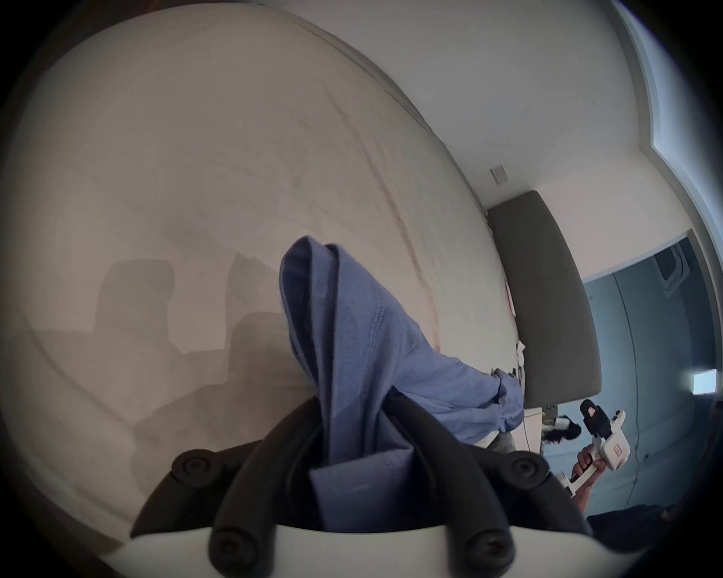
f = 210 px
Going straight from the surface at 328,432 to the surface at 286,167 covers 19 cm.
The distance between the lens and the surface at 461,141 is 105 cm.
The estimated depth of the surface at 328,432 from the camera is 7 cm.
